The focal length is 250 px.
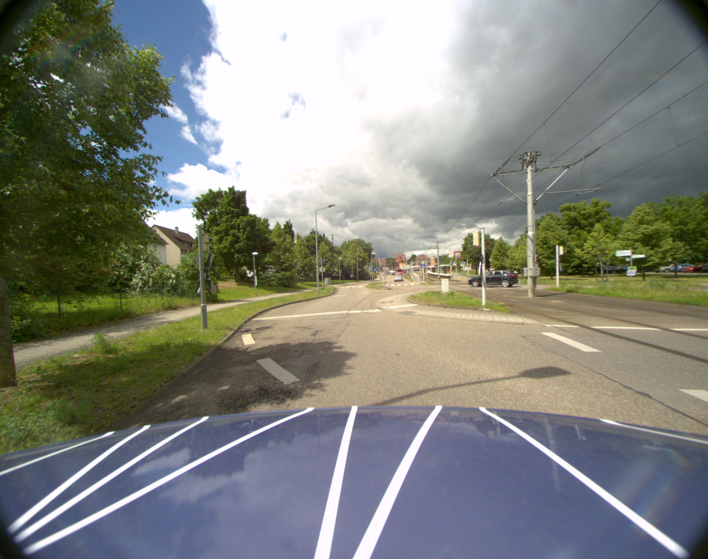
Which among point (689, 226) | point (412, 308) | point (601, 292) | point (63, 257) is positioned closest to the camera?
point (63, 257)

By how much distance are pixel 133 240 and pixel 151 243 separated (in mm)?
271

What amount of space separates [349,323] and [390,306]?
4.33 meters

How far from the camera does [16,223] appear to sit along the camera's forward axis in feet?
10.8

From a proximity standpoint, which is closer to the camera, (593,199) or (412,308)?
(412,308)

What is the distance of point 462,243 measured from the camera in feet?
257

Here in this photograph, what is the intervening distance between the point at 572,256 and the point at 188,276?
45752 mm

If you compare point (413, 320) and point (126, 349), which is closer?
point (126, 349)

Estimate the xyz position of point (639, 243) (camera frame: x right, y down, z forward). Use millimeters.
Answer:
(30133, -4092, 26342)

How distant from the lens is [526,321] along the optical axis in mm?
7541

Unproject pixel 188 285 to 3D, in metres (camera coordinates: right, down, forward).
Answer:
(-10.22, 0.21, 15.23)

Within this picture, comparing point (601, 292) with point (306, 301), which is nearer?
point (601, 292)

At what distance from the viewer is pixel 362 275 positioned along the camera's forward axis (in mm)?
68299

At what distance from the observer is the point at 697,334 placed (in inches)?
217

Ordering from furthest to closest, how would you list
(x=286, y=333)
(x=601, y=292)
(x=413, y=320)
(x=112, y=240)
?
1. (x=601, y=292)
2. (x=413, y=320)
3. (x=286, y=333)
4. (x=112, y=240)

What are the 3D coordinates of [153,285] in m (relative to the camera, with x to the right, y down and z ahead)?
(-14.07, 0.23, 17.33)

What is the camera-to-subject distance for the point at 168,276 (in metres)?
15.3

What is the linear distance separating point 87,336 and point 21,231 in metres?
6.07

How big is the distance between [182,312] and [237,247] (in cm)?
1413

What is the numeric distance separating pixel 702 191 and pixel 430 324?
73093mm

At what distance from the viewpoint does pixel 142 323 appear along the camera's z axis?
950 centimetres

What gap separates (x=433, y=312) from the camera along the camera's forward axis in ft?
33.2

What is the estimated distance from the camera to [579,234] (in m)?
39.6
